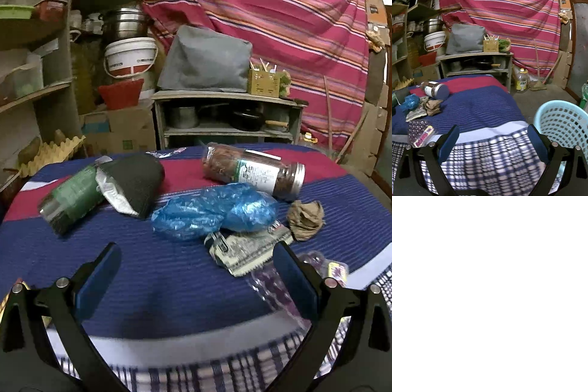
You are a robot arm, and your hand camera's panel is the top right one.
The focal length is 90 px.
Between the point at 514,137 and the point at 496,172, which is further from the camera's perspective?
the point at 514,137

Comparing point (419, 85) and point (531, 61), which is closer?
point (419, 85)

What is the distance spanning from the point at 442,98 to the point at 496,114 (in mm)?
187

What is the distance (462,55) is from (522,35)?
90.9 centimetres

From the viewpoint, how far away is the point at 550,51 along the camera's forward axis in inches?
45.61

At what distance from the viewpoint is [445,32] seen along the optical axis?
904 millimetres

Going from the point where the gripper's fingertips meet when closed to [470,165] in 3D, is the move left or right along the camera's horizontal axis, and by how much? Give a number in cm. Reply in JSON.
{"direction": "left", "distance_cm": 3.9}

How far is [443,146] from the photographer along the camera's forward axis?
68mm

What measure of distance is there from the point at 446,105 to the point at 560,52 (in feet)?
6.067

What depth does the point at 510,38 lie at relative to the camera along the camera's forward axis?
1.077 meters

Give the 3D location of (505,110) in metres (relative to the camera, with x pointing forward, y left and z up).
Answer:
(0.236, -0.040, -0.032)

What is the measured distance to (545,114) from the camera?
246 mm

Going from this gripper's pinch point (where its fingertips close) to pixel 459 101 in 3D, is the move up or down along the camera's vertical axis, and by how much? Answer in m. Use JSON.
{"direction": "up", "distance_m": 0.028}

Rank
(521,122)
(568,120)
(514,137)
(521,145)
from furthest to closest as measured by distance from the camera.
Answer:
(568,120)
(521,122)
(514,137)
(521,145)

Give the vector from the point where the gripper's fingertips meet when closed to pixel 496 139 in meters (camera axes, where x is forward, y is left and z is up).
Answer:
(0.040, -0.006, -0.043)

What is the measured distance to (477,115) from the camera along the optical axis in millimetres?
226

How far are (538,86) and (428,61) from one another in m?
1.523

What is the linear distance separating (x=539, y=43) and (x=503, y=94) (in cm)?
139.5

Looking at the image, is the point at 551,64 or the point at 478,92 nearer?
the point at 478,92

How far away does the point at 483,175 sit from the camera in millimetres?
111

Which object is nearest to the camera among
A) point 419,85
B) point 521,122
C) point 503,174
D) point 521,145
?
point 503,174

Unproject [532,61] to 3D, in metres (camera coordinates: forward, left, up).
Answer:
(1.264, -0.666, 0.572)

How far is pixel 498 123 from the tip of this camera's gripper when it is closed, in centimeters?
7.8

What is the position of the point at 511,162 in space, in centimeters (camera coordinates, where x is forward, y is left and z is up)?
(12.3, -3.5, -10.7)

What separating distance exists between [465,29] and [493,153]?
3.464 ft

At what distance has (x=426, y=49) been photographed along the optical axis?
845 mm

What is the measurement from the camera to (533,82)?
1.383 meters
